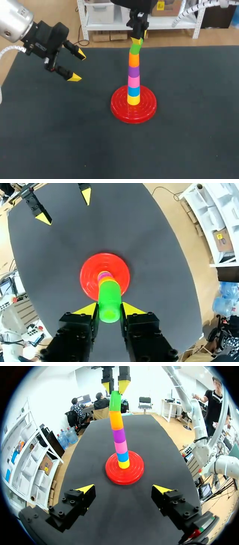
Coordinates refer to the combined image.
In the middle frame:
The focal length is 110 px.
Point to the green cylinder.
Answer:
[109,299]

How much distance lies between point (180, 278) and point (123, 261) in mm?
259

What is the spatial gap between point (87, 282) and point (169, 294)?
12.82 inches

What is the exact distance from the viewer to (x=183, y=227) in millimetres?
1191

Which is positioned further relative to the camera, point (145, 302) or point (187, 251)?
point (187, 251)

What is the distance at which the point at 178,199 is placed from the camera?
117.5 centimetres

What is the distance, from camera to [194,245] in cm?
122.1

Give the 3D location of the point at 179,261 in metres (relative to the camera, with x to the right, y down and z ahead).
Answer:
(0.256, -0.042, 0.433)

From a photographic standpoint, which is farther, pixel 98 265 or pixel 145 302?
pixel 145 302

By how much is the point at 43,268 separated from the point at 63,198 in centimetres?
29.9

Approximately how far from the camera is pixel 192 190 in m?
0.968

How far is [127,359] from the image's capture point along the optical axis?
0.421 meters

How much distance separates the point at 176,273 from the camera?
43.4 cm

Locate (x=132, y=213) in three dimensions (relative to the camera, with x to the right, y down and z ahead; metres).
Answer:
(0.051, -0.227, 0.398)

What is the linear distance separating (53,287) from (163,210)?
1354mm

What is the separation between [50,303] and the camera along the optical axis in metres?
0.371

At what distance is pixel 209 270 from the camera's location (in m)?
1.276
